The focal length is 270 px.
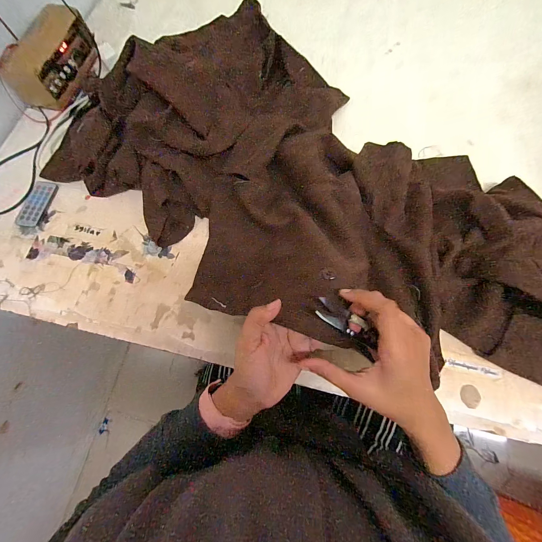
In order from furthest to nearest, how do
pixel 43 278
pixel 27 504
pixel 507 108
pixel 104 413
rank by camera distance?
pixel 104 413 → pixel 27 504 → pixel 507 108 → pixel 43 278

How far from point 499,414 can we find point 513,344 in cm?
8.9

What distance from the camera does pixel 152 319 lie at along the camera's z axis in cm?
39.4

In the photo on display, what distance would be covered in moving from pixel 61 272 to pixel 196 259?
21.1 cm

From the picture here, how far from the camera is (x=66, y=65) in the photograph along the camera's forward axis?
0.488 m

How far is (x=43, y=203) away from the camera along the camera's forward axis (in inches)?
17.31

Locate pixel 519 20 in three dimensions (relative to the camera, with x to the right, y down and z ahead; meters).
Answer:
(0.513, -0.522, 0.555)

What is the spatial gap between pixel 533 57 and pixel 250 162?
0.605 metres

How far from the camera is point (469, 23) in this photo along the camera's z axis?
0.553m

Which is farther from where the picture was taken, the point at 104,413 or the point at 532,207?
the point at 104,413

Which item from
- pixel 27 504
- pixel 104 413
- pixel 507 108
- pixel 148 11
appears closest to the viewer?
pixel 507 108

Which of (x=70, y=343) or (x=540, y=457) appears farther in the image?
(x=540, y=457)

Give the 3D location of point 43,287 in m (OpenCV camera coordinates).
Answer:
(-0.350, 0.024, 0.402)

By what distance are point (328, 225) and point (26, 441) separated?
99.8cm

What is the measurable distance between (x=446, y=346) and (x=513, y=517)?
85.8 centimetres

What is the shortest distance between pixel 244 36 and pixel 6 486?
121.9 cm

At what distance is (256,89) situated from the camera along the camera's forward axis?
44.7 cm

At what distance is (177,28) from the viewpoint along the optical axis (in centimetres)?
57.6

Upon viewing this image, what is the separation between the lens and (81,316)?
0.390m

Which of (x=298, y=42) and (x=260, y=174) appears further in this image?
(x=298, y=42)

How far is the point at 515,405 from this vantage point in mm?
360

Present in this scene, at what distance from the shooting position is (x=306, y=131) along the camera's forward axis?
15.75 inches

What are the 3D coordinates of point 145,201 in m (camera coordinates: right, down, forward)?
(-0.200, -0.112, 0.417)
